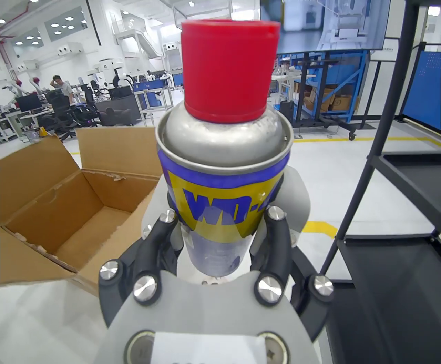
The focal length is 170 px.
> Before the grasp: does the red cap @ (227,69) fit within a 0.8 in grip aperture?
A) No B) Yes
A) No
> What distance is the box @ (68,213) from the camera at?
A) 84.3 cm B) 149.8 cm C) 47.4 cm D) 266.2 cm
C) 47.4 cm
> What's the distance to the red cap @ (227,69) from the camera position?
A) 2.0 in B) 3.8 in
A) 2.0 in
